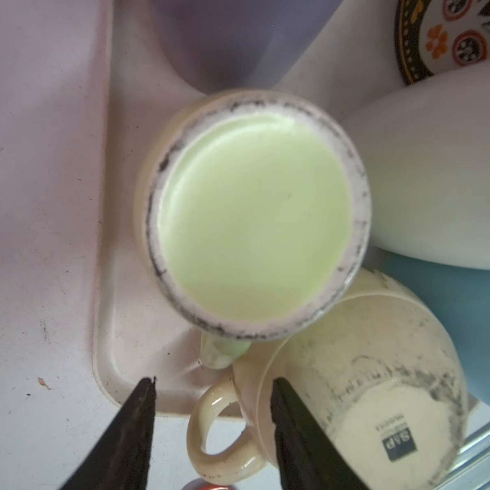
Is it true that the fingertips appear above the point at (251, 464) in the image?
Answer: yes
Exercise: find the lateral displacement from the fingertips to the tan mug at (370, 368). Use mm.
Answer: right 55
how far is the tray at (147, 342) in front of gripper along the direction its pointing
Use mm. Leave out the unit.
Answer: 73
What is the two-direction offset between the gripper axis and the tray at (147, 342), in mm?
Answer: left 42, then down 50
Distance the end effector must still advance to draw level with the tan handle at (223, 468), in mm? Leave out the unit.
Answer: 9
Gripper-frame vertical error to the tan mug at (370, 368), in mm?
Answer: up 8
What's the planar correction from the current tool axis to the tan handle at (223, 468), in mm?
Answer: right 6, then down 59
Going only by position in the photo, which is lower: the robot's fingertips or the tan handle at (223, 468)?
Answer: the tan handle at (223, 468)
